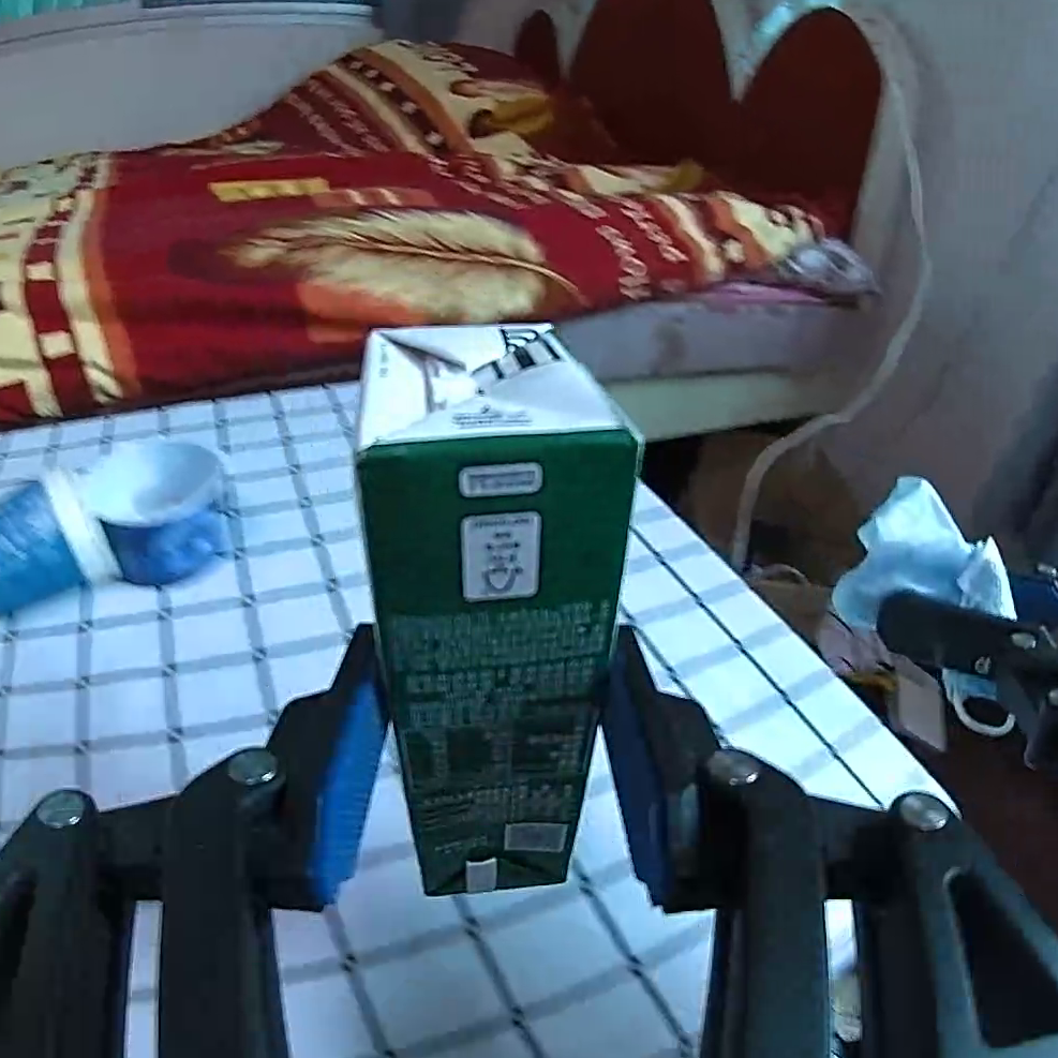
> in the frame, does the black grid sit left or right of the blue paper cup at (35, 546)?
Right
> In this wrist-camera shot, is the cardboard box at (494, 463) to the right or the left of the blue paper cup?
Right
> If the robot picked up the cardboard box at (494, 463), which way would it have to carry it in the image to reach the black grid, down or up?
Down
> Does the cardboard box at (494, 463) measure over 8cm across? Yes or no?
No
> Answer farther or closer: relative to the camera, which way must the cardboard box at (494, 463) move to reach the blue paper cup?
Farther
